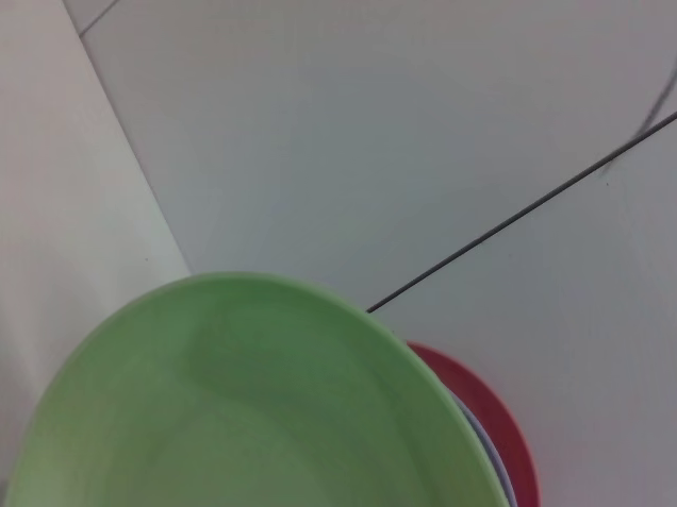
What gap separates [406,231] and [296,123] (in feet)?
0.455

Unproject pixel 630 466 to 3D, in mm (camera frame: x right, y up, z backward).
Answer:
(188, -137, -416)

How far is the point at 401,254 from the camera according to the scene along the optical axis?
49.9cm

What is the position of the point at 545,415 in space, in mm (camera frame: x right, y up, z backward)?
(141, -111, -441)

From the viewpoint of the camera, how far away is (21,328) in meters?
0.438

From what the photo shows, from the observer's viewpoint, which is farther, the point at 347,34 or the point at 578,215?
the point at 347,34

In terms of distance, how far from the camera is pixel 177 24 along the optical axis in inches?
23.99

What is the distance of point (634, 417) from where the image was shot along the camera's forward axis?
1.368 feet

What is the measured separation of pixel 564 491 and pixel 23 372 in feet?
1.195

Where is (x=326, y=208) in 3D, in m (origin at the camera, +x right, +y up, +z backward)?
(-0.010, 0.037, -0.534)

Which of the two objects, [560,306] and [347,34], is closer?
[560,306]

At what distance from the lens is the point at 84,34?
65.6 centimetres

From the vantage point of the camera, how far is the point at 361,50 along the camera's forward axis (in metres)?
0.528

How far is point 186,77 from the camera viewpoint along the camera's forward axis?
60.2cm

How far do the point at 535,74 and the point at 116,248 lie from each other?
36.0 centimetres

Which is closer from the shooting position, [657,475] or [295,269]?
[657,475]

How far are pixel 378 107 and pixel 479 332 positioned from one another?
0.641ft

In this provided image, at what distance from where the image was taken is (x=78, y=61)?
0.633 meters

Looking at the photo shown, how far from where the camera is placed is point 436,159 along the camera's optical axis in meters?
0.494

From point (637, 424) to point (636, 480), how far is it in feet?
0.116

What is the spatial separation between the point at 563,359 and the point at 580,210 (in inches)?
4.03
